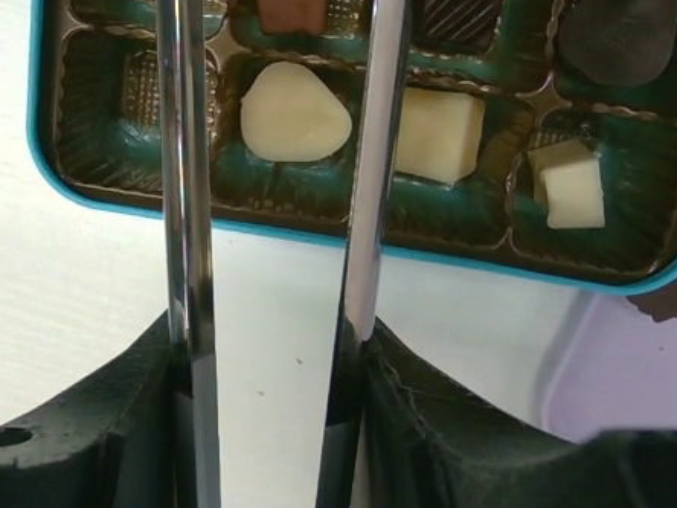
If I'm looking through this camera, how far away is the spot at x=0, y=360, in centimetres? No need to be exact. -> About 25 centimetres.
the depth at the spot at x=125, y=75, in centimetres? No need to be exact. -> About 21 centimetres.
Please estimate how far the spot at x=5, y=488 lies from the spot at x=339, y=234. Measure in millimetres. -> About 143 millimetres.
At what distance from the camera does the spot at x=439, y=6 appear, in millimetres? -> About 198 millimetres.
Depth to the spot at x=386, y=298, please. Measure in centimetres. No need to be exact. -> About 25 centimetres.
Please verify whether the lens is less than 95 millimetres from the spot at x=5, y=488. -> Yes.
